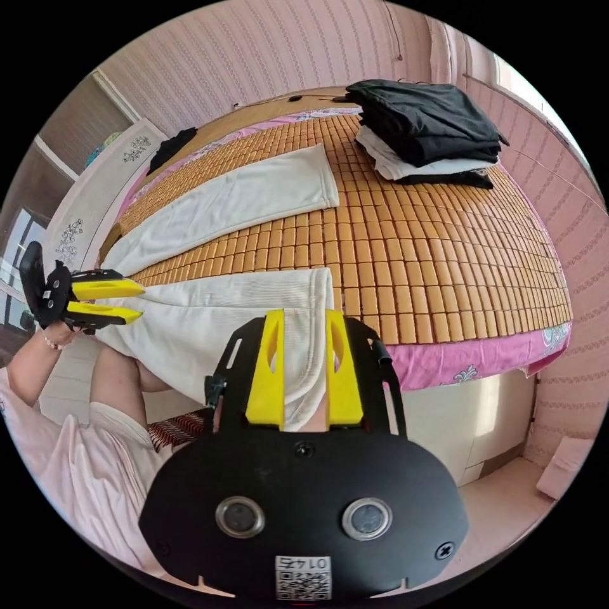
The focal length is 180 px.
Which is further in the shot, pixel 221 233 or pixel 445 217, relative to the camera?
pixel 221 233

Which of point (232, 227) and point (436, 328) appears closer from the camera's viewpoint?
point (436, 328)

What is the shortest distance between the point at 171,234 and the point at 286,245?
1.197 feet

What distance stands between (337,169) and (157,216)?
1.987 ft

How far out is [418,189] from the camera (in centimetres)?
25.6

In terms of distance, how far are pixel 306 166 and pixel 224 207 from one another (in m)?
0.209

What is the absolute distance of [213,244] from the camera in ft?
1.067

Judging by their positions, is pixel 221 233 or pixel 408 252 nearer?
pixel 408 252

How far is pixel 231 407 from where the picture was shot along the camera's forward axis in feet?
0.200

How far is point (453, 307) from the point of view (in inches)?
7.66

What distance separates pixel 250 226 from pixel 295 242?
10.7 centimetres

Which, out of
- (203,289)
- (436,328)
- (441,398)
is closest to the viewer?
(436,328)

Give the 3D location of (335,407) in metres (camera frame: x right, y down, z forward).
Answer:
(0.011, 0.037, 0.062)

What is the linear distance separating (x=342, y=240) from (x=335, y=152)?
299 mm

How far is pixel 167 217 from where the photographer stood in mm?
421

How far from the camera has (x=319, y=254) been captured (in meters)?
0.263

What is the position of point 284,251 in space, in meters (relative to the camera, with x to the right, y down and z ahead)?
(-0.035, -0.096, 0.278)

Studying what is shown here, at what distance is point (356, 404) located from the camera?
0.062 m

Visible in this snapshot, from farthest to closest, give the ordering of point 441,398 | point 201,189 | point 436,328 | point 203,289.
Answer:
point 441,398, point 201,189, point 203,289, point 436,328

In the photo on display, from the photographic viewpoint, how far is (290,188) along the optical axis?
31.1cm

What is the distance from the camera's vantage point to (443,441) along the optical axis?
1.759ft

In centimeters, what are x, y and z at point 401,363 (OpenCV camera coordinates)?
(12.1, 6.7, 20.3)

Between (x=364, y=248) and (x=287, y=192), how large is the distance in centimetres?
19.7
